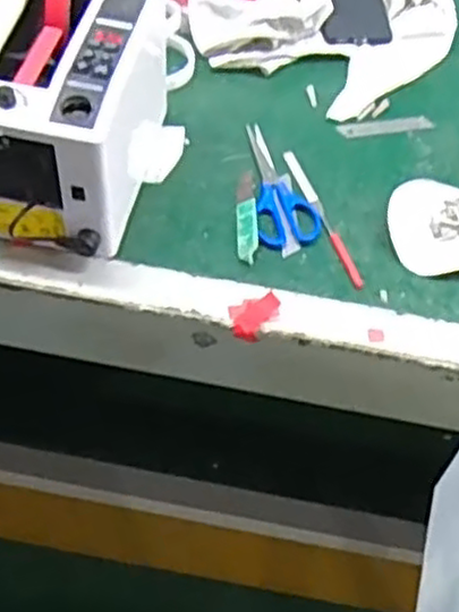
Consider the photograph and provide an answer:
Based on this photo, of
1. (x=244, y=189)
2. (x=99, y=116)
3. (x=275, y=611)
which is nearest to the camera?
(x=99, y=116)

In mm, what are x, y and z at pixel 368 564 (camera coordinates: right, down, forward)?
(209, 388, 1150)

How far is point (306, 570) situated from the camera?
117.5 centimetres

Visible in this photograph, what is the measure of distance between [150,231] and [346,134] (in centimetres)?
23.7

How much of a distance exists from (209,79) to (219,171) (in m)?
0.129

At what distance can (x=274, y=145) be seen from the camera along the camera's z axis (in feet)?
2.619

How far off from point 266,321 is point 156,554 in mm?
685

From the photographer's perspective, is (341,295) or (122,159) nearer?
(341,295)

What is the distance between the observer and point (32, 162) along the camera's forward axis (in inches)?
24.54

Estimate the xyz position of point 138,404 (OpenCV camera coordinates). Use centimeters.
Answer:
(-15.8, 17.1, 136.5)

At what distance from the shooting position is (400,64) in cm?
86.5

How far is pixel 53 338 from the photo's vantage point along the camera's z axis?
0.741 metres

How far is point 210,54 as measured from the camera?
86.0cm

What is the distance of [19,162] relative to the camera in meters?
0.626

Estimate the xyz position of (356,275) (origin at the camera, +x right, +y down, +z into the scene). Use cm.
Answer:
(11.4, -2.7, 70.6)

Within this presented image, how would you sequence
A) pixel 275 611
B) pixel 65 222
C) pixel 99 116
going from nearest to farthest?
pixel 99 116 → pixel 65 222 → pixel 275 611

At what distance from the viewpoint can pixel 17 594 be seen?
1.238 metres

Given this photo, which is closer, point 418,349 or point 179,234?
point 418,349

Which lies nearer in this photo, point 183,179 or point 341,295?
point 341,295

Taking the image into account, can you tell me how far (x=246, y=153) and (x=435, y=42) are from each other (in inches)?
10.53

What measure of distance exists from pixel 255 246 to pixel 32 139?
0.713 feet

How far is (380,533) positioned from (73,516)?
489 mm

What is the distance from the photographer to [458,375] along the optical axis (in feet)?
2.134
